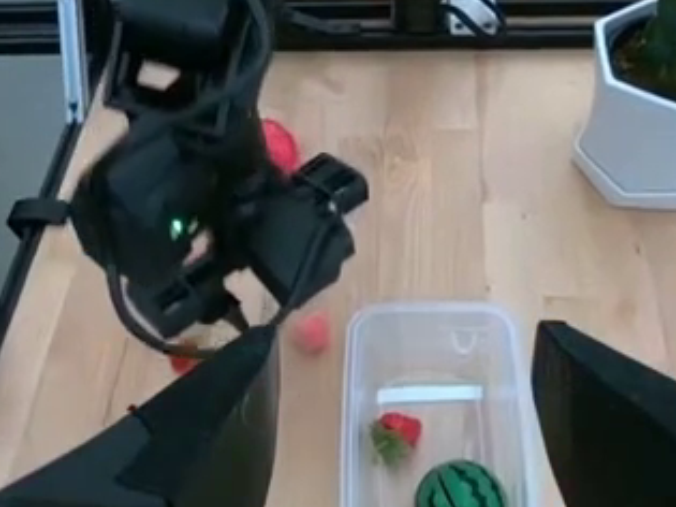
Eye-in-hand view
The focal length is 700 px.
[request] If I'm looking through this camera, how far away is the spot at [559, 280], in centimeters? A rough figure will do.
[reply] 60 cm
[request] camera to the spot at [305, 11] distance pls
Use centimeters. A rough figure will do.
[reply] 79 cm
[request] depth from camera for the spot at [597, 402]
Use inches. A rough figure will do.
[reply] 3 in
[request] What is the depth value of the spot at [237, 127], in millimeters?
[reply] 370 mm
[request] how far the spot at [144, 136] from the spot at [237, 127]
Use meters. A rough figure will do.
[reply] 0.05 m
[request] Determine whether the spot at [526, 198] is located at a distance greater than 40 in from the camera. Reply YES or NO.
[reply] NO
